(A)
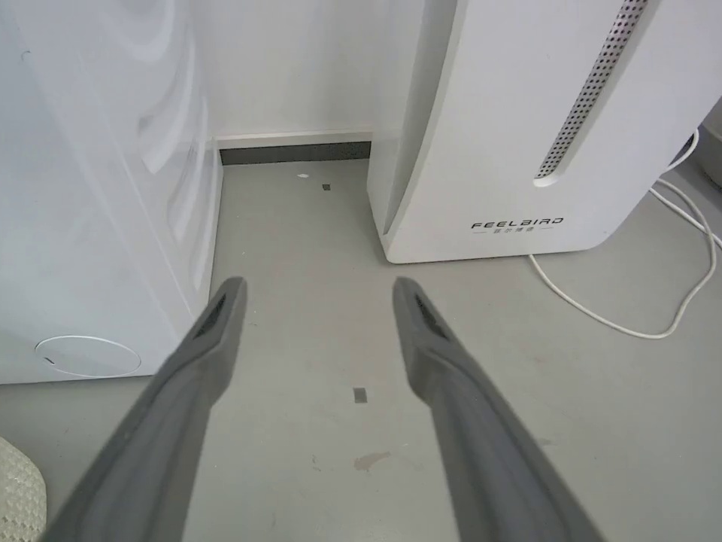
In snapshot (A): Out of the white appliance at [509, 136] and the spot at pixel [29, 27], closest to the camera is the spot at pixel [29, 27].
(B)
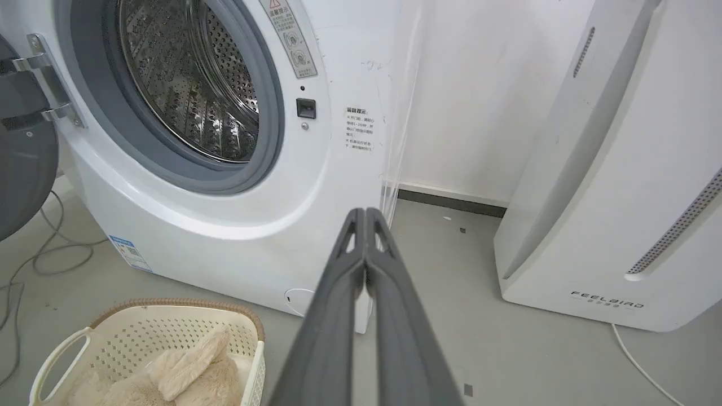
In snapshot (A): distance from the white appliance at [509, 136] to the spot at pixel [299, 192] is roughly 17 inches
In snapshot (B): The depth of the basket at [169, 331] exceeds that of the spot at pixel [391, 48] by 11 inches.
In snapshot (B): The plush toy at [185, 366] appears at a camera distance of 16 inches.
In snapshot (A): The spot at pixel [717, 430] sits 20 inches from the camera.
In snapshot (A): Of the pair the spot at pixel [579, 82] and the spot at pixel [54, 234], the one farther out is the spot at pixel [579, 82].
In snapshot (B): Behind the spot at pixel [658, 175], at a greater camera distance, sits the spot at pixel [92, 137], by 3 inches.
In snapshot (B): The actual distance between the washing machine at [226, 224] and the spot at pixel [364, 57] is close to 15 inches.
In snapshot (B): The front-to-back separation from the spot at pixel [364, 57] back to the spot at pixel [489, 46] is 16 inches.
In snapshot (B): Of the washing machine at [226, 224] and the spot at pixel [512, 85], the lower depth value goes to the washing machine at [226, 224].
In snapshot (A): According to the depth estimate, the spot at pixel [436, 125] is 17 inches from the camera.
